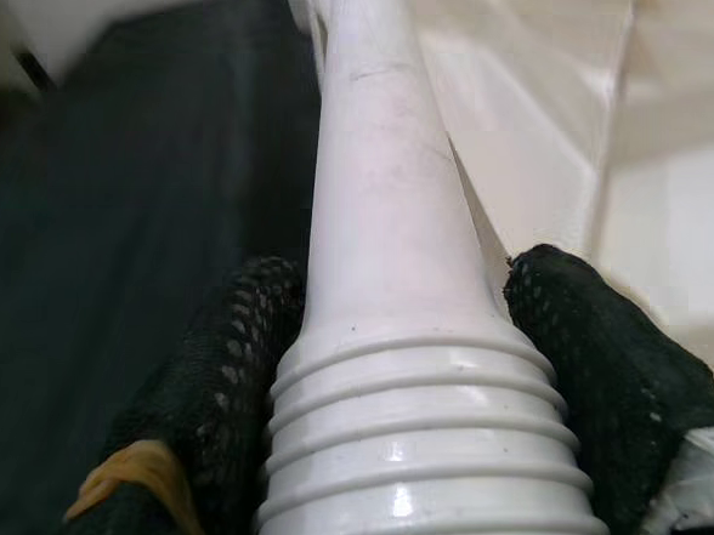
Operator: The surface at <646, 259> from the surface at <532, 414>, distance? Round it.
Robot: 0.11 metres
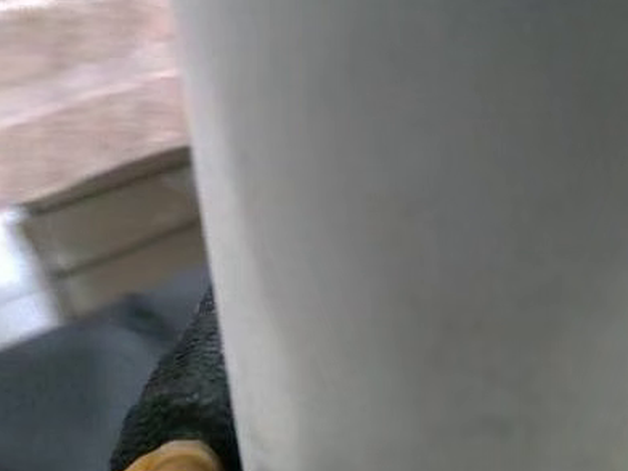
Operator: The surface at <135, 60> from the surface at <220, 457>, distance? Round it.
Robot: 0.76 metres
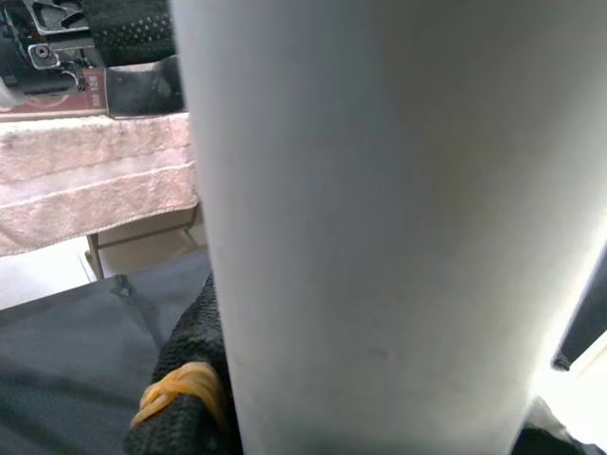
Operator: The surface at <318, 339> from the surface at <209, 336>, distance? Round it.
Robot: 0.02 metres
